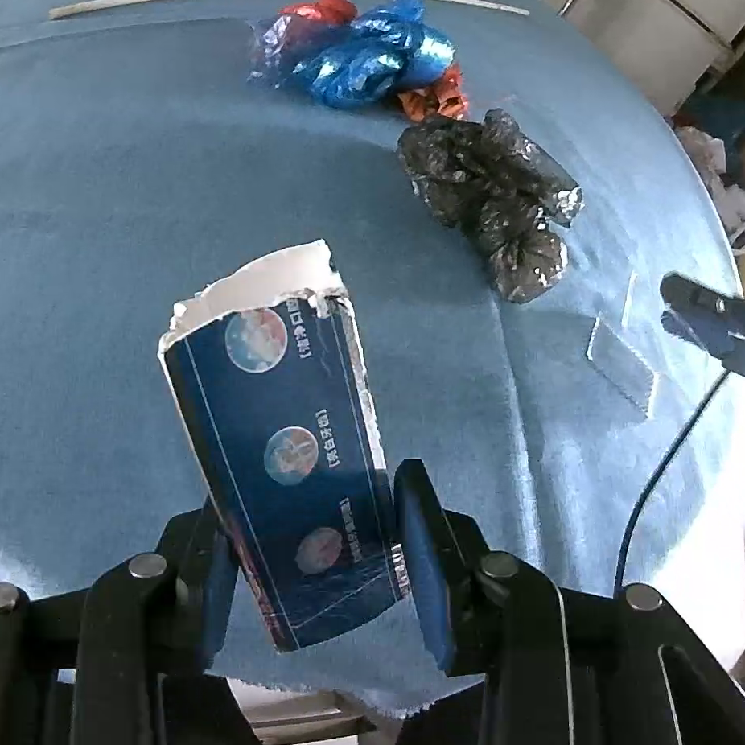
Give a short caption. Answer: Gripper holding a torn box above a cloth-covered table
Across, is the dark blue carton at column 286, row 438 bigger than 2 centimeters? (Y/N) Answer: Y
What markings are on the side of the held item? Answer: three round pictures with white text
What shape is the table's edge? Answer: The table's edge is curved and rounded.
